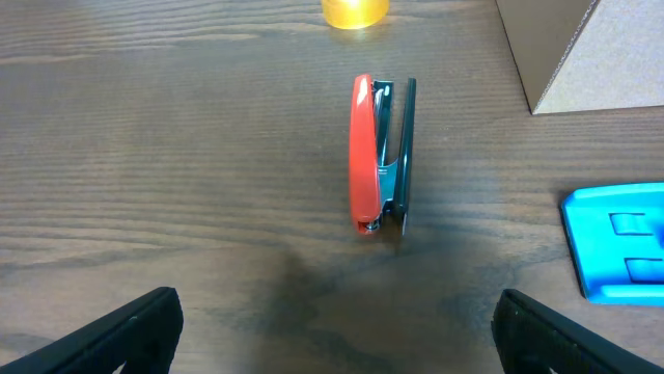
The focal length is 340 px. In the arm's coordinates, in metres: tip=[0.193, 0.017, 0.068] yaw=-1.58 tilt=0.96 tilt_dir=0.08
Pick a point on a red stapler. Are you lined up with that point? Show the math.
Red stapler: pixel (379, 181)
Going straight down, the gripper lands at: (353, 333)
Error right in the picture ~ 0.017 m
Error up in the picture ~ 0.072 m
Picture right, in the arm's axes = (cos(yaw), sin(yaw)) = (cos(-1.58), sin(-1.58)) = (-0.009, -1.000)
Picture up, in the arm's axes = (-sin(yaw), cos(yaw)) = (1.000, -0.009)
Move = error right * picture right + error up * picture up = 0.017 * (-0.009, -1.000) + 0.072 * (1.000, -0.009) = (0.072, -0.018) m
Goal = tip + move = (0.193, 0.017) + (0.072, -0.018) = (0.265, -0.001) m
Distance to move = sqrt(0.072**2 + (-0.018)**2) = 0.074 m
Lined up (within 0.02 m)? 0.074 >= 0.02, so no
